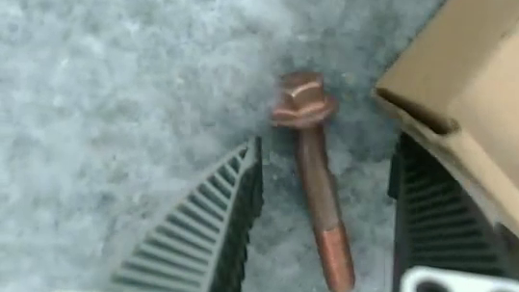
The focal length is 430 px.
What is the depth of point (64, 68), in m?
0.113
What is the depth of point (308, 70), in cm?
12.5
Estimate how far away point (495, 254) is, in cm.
8.7
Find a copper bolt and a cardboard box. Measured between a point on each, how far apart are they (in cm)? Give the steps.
Copper bolt: at (314, 180), depth ≈ 12.4 cm
Cardboard box: at (502, 65), depth ≈ 13.7 cm
Gap in the image plane ≈ 6.8 cm
Depth gap = 13.7 - 12.4 = 1.3 cm
Total distance = √(gap in the image plane² + depth gap²) = √(6.8² + 1.3²) = 6.9 cm
